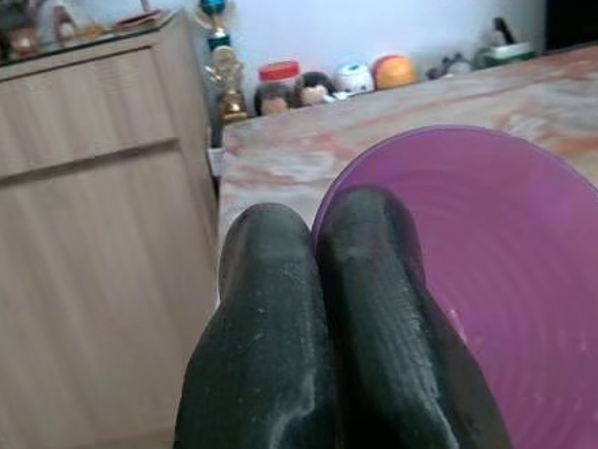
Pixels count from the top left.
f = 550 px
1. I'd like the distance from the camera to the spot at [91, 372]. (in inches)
The camera is separated from the spot at [91, 372] by 41.6 inches.
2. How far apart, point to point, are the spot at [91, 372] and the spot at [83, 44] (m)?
Measured point to point, the spot at [91, 372] and the spot at [83, 44] are 0.624 meters apart.
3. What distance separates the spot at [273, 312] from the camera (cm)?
Seen from the camera, the spot at [273, 312] lies at a depth of 6.7 centimeters.
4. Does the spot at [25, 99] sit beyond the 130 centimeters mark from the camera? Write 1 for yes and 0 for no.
0
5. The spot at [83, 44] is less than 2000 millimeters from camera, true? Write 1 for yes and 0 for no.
1
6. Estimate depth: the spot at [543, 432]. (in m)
The z-distance from the camera to the spot at [543, 432] is 0.120 meters.
